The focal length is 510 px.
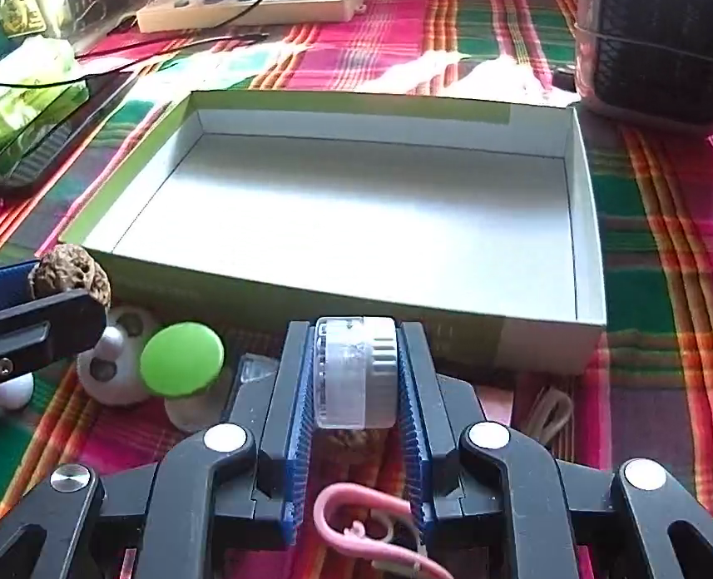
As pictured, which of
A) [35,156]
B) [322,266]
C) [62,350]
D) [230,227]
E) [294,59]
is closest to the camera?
[62,350]

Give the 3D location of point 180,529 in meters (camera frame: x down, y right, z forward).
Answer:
(0.034, -0.024, 0.063)

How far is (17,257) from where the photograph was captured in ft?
0.871

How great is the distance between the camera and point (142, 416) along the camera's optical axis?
0.646 ft

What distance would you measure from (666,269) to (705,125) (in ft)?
0.411

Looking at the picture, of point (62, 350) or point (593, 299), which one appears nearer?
point (62, 350)

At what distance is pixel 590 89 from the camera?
0.947 ft

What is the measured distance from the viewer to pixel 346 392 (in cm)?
11.2

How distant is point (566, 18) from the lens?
0.428m

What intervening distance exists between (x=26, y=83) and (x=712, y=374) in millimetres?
522

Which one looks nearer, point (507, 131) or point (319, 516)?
point (319, 516)

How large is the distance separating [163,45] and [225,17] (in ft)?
0.234

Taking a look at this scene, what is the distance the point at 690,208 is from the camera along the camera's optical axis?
0.798ft

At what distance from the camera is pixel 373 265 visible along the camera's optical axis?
238mm

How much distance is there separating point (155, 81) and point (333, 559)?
397mm

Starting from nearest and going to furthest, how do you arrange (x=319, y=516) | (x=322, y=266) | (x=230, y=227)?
(x=319, y=516) < (x=322, y=266) < (x=230, y=227)

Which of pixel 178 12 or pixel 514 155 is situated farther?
pixel 178 12

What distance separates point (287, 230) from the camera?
259 mm

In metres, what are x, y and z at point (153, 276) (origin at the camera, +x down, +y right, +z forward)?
(-0.004, -0.087, 0.209)

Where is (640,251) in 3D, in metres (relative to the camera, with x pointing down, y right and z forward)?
(-0.014, 0.142, 0.228)

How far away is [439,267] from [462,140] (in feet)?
0.307

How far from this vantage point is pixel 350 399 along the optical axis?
112mm

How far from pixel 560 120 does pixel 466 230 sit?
8.8 cm
